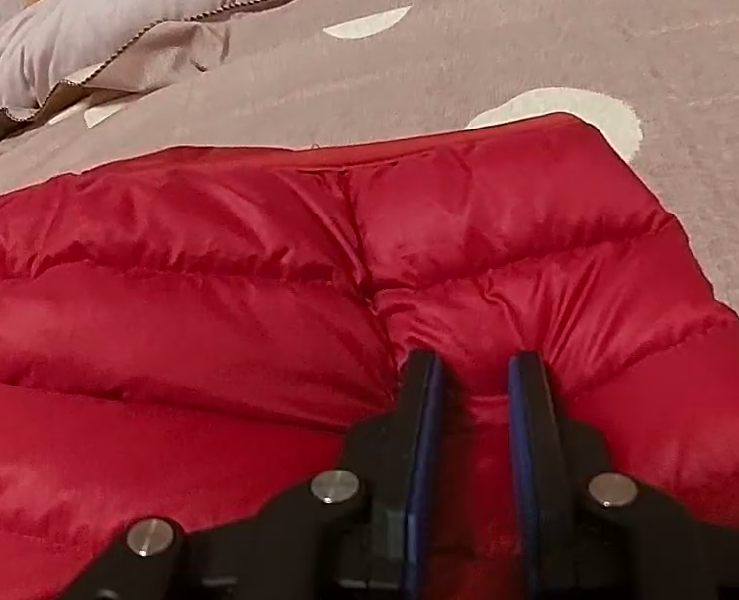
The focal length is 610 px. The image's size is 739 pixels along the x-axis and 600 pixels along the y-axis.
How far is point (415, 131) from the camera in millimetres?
219

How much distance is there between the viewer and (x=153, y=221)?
151mm

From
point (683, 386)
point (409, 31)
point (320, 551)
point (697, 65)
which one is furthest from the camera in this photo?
point (409, 31)

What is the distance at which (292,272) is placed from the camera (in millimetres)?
145

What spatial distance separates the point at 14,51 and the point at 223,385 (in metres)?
0.459

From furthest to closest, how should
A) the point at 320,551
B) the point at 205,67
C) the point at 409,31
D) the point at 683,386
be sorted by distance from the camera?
the point at 205,67
the point at 409,31
the point at 683,386
the point at 320,551

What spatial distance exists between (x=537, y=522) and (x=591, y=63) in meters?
0.187

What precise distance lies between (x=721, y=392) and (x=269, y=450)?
3.48 inches

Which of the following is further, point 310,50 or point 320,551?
point 310,50

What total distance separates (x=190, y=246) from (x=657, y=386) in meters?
0.112

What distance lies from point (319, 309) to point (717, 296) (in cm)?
9.3

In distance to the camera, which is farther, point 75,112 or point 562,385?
point 75,112

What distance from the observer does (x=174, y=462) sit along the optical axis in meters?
0.118

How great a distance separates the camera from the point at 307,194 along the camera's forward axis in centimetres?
15.7

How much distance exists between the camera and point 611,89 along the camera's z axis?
192 millimetres

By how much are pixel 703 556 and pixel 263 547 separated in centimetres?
5.4

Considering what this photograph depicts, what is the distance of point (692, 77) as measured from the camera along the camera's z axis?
0.587ft

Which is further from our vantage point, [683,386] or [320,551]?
[683,386]

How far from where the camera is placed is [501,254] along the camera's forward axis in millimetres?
132

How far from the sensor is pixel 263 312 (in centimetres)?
13.8

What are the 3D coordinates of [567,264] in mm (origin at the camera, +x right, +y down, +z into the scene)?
(42, -7, 126)

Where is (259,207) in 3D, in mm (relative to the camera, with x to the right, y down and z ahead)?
(-29, -23, 153)

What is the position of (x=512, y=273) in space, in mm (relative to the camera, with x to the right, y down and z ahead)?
(31, -6, 130)
